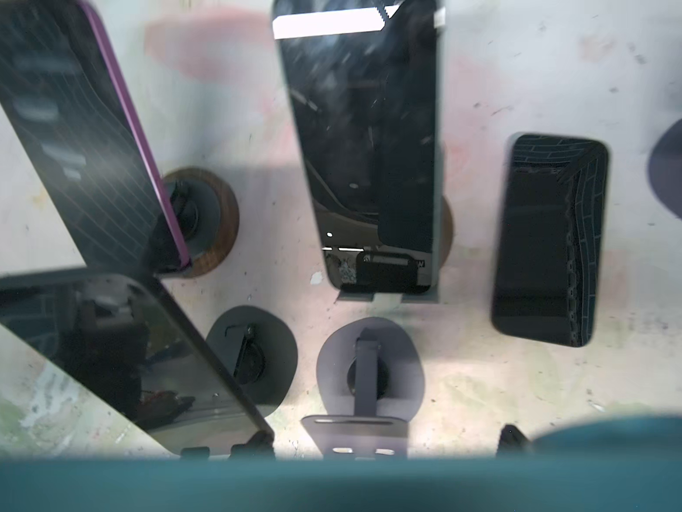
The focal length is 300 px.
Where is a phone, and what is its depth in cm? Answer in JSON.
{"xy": [358, 50], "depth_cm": 12.5}
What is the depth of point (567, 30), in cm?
24.8
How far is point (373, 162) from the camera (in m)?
0.150
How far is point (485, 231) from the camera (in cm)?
23.6
